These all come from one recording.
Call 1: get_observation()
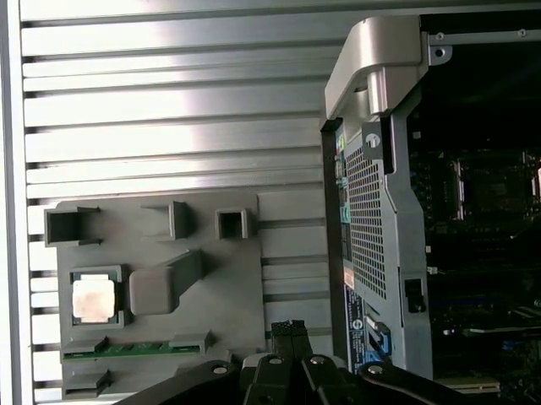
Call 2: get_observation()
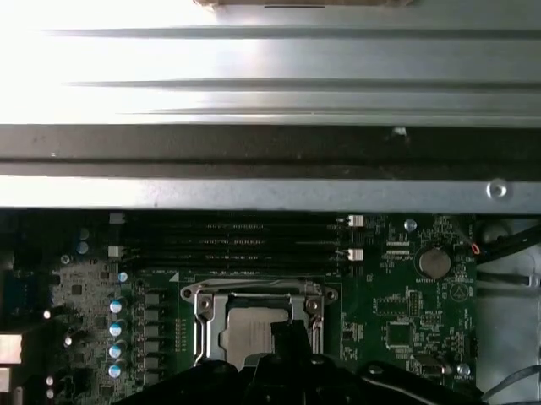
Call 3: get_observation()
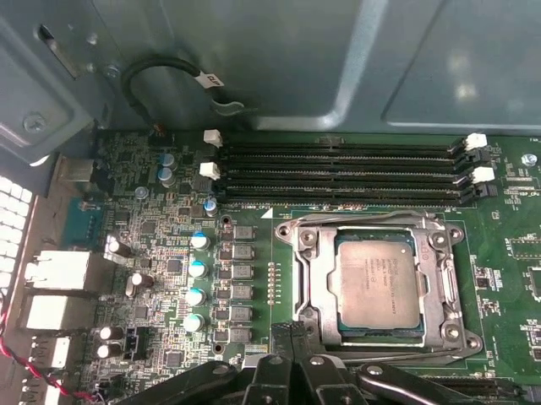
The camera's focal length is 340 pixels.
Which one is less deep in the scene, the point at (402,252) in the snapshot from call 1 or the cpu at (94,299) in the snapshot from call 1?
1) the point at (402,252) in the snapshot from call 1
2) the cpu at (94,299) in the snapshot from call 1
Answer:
1) the point at (402,252) in the snapshot from call 1
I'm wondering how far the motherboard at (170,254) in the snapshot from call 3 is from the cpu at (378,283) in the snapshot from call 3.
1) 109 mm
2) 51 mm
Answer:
1) 109 mm
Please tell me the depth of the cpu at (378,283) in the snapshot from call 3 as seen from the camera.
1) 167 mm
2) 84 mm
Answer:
1) 167 mm
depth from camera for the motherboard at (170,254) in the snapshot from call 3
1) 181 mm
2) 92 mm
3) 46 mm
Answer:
1) 181 mm
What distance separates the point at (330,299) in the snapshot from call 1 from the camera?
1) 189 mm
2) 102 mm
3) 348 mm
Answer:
3) 348 mm
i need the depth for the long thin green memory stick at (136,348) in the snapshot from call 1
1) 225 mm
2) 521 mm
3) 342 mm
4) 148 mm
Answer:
3) 342 mm
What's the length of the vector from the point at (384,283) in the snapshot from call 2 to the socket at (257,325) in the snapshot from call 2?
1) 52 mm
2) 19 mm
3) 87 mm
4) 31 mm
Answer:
3) 87 mm
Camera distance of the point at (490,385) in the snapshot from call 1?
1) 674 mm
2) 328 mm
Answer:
2) 328 mm
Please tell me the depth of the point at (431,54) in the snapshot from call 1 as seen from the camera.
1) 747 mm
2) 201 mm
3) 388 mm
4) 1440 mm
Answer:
2) 201 mm
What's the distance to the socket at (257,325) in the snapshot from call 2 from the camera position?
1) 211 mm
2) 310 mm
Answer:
1) 211 mm
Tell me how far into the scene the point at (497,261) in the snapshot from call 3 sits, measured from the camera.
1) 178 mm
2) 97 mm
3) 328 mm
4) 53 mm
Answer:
1) 178 mm
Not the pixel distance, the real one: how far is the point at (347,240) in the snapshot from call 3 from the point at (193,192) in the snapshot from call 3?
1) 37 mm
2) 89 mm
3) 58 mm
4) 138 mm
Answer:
2) 89 mm
